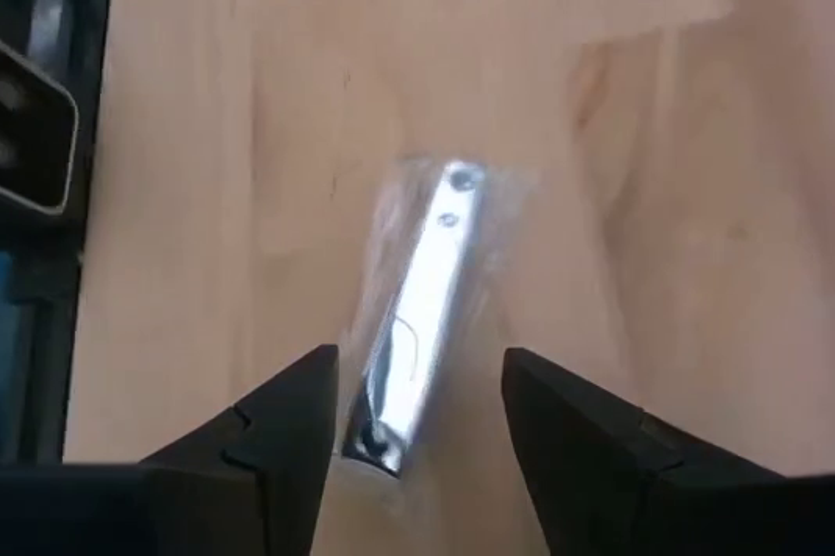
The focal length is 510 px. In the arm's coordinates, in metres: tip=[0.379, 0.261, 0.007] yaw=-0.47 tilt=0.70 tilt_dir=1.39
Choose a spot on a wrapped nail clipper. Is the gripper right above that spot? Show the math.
Wrapped nail clipper: at (419, 314)
Where the gripper would land: (440, 371)
Gap right in the image ≈ -0.005 m
Gap up in the image ≈ 0.013 m
Image right, in the arm's axes = (cos(yaw), sin(yaw)) = (cos(-0.47), sin(-0.47)) = (0.892, -0.453)
Image up, in the arm's axes = (-sin(yaw), cos(yaw)) = (0.453, 0.892)
Move = gap right · image right + gap up · image up = -0.005 · (0.892, -0.453) + 0.013 · (0.453, 0.892) = (0.001, 0.014) m
New position = tip + move = (0.379, 0.261) + (0.001, 0.014) = (0.380, 0.275) m
Length of the move = √(0.001² + 0.014²) = 0.014 m
Lined up (within 0.02 m)? 0.014 < 0.02, so yes
